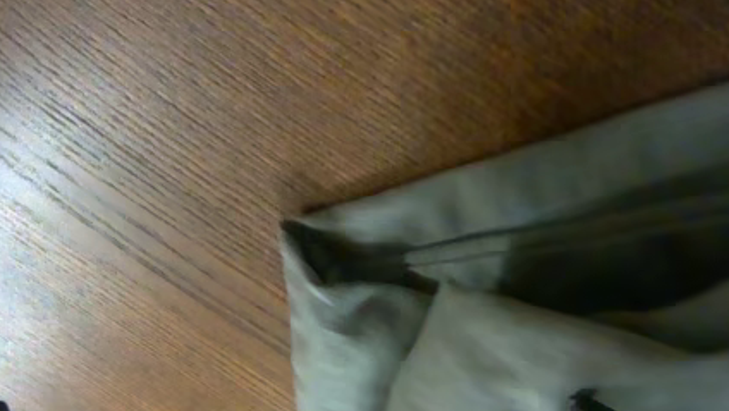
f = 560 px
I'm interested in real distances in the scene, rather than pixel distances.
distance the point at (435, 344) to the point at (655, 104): 0.08 meters
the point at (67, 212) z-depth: 0.17 meters
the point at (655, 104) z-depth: 0.13 meters
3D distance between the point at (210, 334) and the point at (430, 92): 0.11 meters
